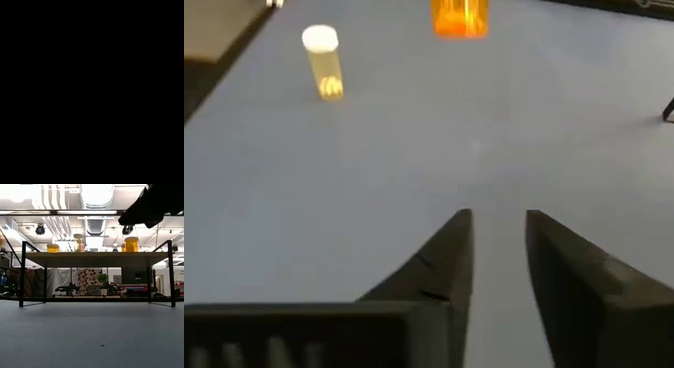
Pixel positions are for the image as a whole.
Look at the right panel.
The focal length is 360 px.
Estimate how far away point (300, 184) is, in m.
0.275
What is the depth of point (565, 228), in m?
0.092
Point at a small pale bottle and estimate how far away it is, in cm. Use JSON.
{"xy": [323, 61], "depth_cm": 30.3}
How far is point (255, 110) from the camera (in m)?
0.316
